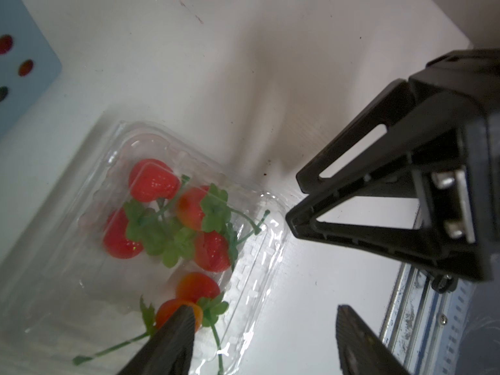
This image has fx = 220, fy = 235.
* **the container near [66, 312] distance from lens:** 11.2 centimeters
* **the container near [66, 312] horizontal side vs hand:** left
